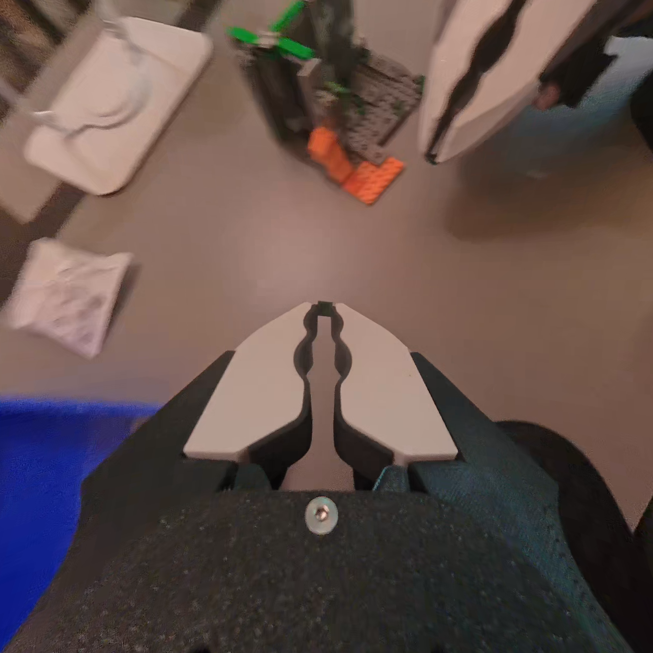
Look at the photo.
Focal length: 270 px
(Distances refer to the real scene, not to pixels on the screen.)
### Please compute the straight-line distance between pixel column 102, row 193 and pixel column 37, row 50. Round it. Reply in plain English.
From pixel column 102, row 193 to pixel column 37, row 50 it is 233 centimetres.

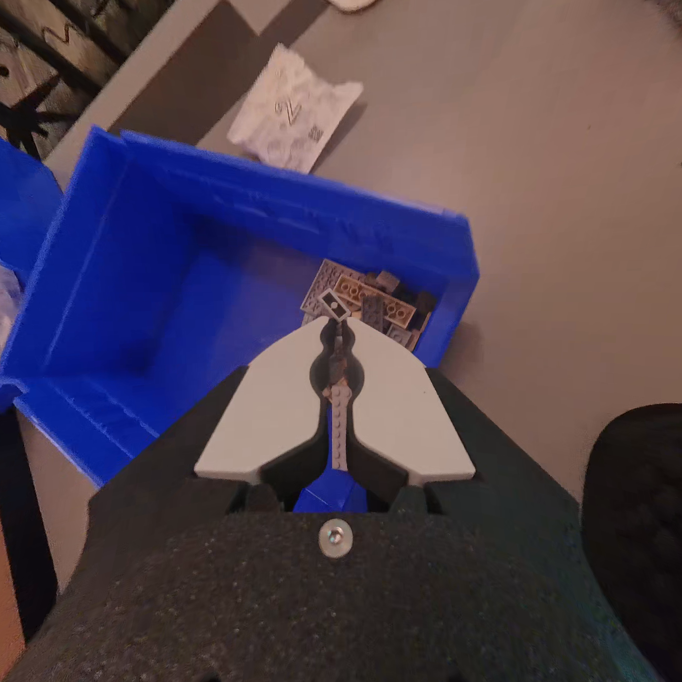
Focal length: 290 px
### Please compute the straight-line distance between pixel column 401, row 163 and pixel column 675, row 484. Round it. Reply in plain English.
From pixel column 401, row 163 to pixel column 675, row 484 it is 27 centimetres.

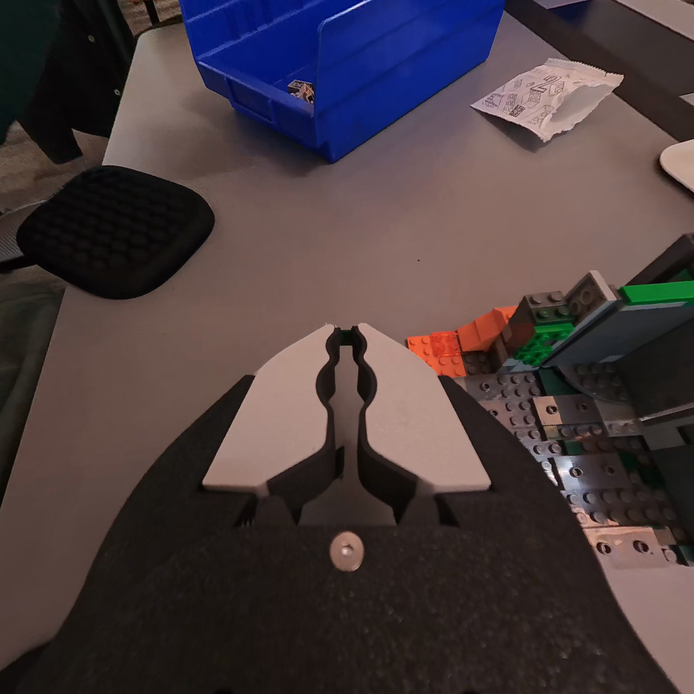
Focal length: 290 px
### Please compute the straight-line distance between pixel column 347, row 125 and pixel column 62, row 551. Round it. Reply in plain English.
From pixel column 347, row 125 to pixel column 62, row 551 it is 38 centimetres.

